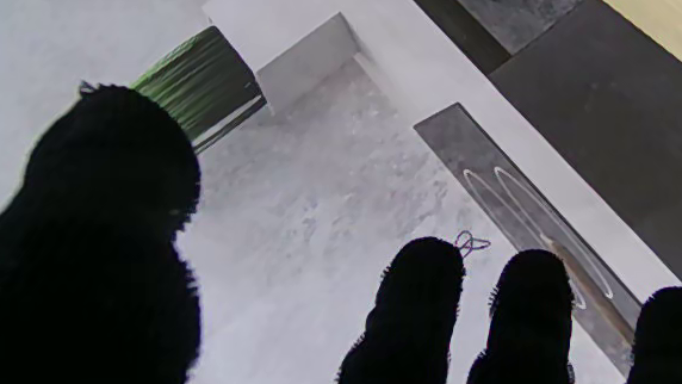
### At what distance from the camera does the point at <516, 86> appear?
44.3cm

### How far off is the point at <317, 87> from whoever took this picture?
49.1cm

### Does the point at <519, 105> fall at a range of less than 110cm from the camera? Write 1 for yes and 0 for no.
1

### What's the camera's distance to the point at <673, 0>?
34.1cm

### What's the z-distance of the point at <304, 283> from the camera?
46.2cm

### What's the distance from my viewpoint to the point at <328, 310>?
45.1cm

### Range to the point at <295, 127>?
49.0cm

